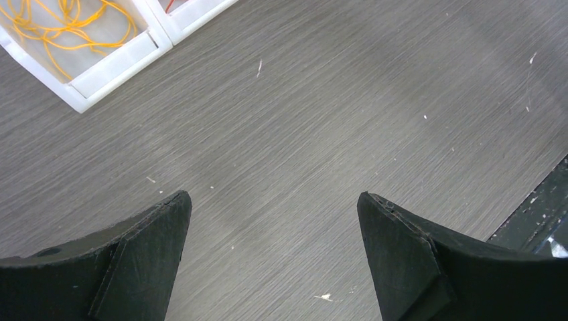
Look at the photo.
Operator: What is the current distance between the fingertips and the white three-part tray near (99, 73)? Use inches.
Robot: 10.1
